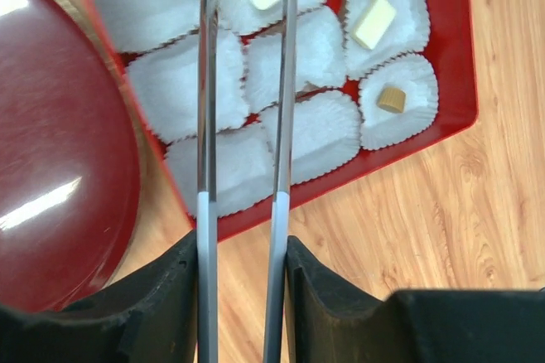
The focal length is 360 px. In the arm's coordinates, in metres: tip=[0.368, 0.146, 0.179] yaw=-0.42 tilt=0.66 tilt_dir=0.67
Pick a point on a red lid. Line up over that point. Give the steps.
Red lid: at (25, 180)
Spot straight below the gripper: (188, 167)
Offset right in the picture ≈ -0.118 m
Offset up in the picture ≈ 0.000 m
Picture right, in the arm's axes = (cos(yaw), sin(yaw)) = (cos(-0.42), sin(-0.42)) = (0.913, -0.408)
Picture up, in the arm's axes = (-sin(yaw), cos(yaw)) = (0.408, 0.913)
Move = offset right × picture right + offset up × picture up = -0.118 × (0.913, -0.408) + 0.000 × (0.408, 0.913) = (-0.108, 0.048) m
Target = tip + move = (0.368, 0.146) + (-0.108, 0.048) = (0.260, 0.194) m
Distance to move = √((-0.108)² + 0.048²) = 0.118 m
Lined up before the move (within 0.02 m)? 0.118 ≥ 0.02, so no
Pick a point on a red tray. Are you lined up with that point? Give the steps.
Red tray: at (447, 53)
Spot straight below the gripper: (188, 167)
Offset right in the picture ≈ 0.214 m
Offset up in the picture ≈ 0.088 m
Picture right, in the arm's axes = (cos(yaw), sin(yaw)) = (cos(-0.42), sin(-0.42)) = (0.913, -0.408)
Picture up, in the arm's axes = (-sin(yaw), cos(yaw)) = (0.408, 0.913)
Move = offset right × picture right + offset up × picture up = 0.214 × (0.913, -0.408) + 0.088 × (0.408, 0.913) = (0.231, -0.007) m
Target = tip + move = (0.368, 0.146) + (0.231, -0.007) = (0.599, 0.139) m
Distance to move = √(0.231² + (-0.007)²) = 0.231 m
Lined up (within 0.02 m)? 0.231 ≥ 0.02, so no
